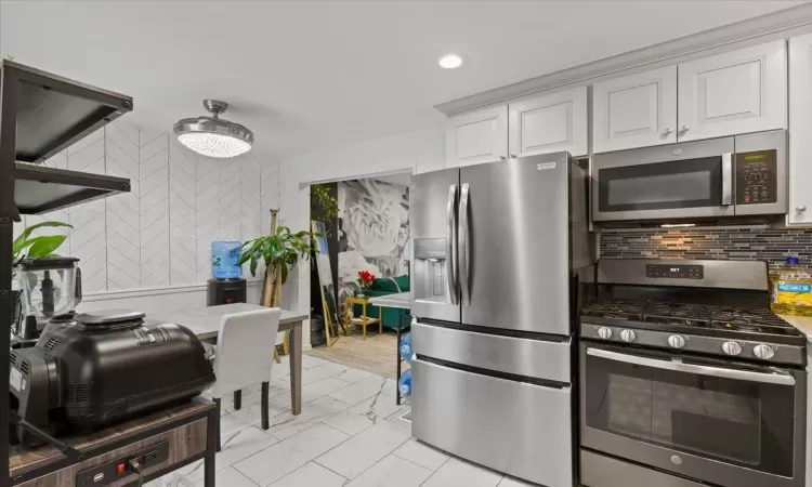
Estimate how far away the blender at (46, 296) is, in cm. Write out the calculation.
Edges: (23, 259), (23, 346)
True span ≈ 26.9 cm
Apparent span = 346 - 259 = 87 px
Focal length ≈ 390 px
Depth = focal length · true span / apparent span = 390 · 26.9 / 87 = 120.6 cm
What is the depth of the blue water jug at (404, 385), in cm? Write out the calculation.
Edges: (405, 369), (405, 398)
True span ≈ 22.7 cm
Apparent span = 398 - 369 = 29 px
Depth = focal length · true span / apparent span = 390 · 22.7 / 29 = 305.3 cm
